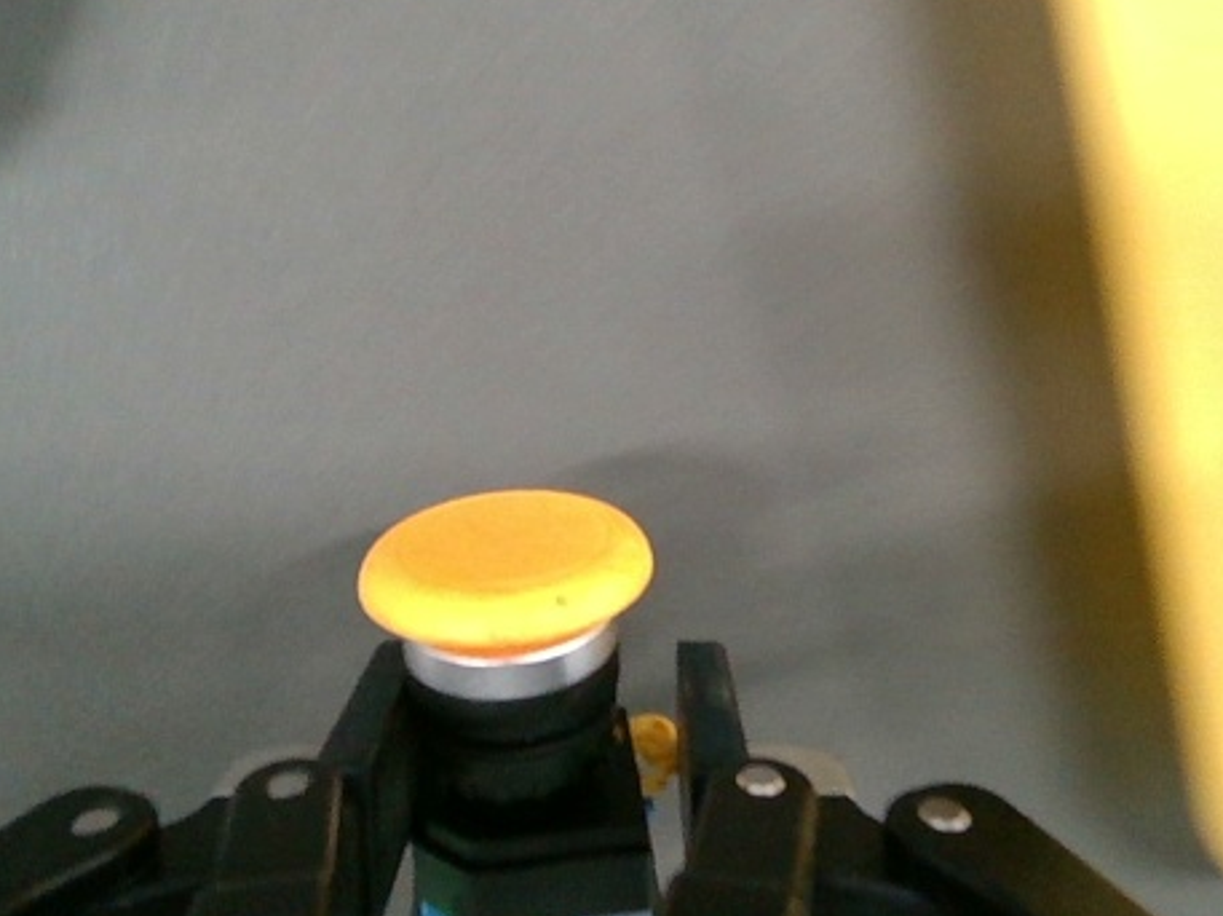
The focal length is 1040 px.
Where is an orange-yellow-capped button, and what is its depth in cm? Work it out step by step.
Pixel: (491, 574)
Edge pixels: (363, 601), (649, 544)
Size in pixels = √((649 - 363)² + (601 - 544)²) = 292 px
Physical size ≈ 4.0 cm
Distance = focal length · physical size / size in pixels = 1040 · 4.0 / 292 = 14.2 cm
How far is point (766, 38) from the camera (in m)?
0.178
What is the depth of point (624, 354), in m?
0.187
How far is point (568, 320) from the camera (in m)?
0.185
